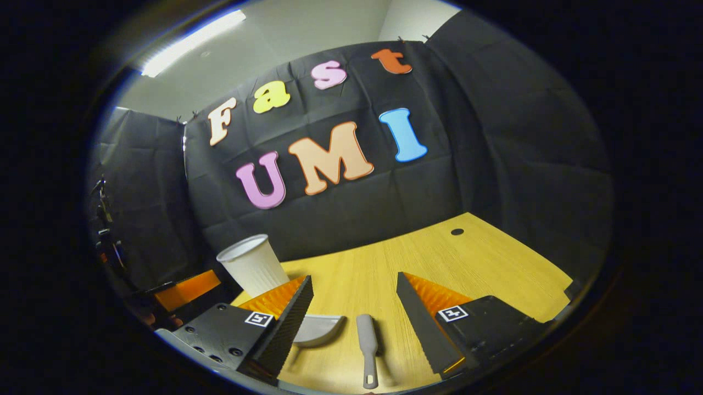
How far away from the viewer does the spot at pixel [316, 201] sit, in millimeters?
around 584 millimeters
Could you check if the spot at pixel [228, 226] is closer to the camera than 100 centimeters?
yes
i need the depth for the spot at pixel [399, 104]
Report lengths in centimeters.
around 50.0 centimeters
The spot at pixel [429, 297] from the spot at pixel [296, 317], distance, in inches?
around 3.1 inches
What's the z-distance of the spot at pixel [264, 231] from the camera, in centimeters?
around 62.0 centimeters
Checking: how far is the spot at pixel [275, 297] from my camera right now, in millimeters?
around 86 millimeters
